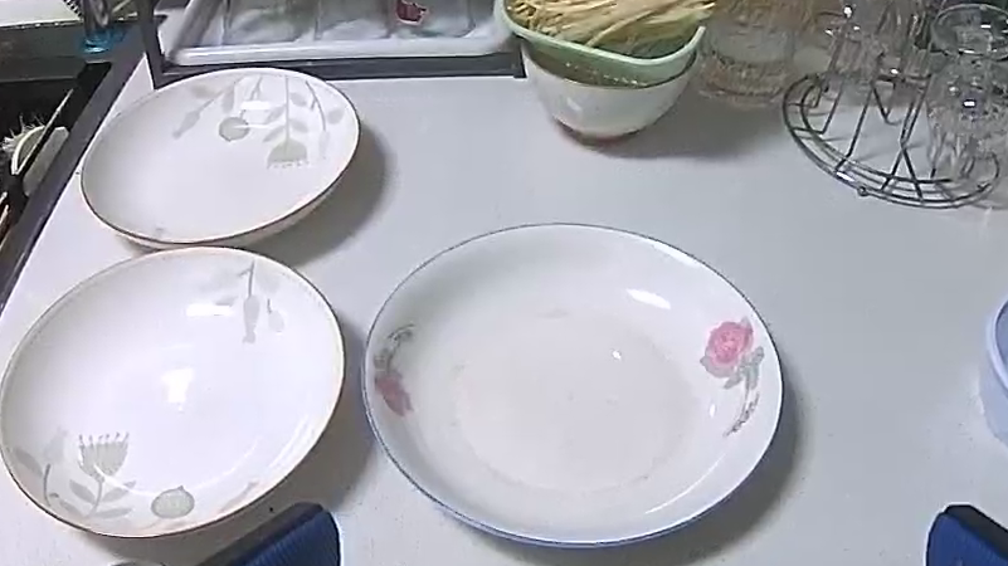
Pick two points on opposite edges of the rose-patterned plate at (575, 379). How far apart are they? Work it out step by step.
True size: about 20.2 cm
Opposite edges: (363, 372), (784, 402)
Size in pixels = sqrt((784 - 363)^2 + (402 - 372)^2) = 422 px
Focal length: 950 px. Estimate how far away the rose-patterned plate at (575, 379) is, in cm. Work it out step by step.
Depth = focal length * true size / size in pixels = 950 * 20.2 / 422 = 45.5 cm
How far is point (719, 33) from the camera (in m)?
0.66
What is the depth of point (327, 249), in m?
0.54
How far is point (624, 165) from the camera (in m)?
0.63
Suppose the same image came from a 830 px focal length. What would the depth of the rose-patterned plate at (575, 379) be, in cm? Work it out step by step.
Depth = focal length * true size / size in pixels = 830 * 20.2 / 422 = 39.7 cm
